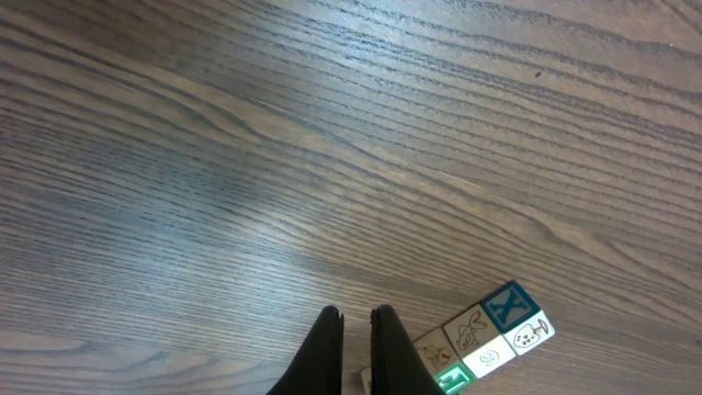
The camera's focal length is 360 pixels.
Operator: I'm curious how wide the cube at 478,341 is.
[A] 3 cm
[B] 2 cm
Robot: [A]
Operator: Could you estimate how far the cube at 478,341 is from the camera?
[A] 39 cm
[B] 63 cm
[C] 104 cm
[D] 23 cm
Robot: [D]
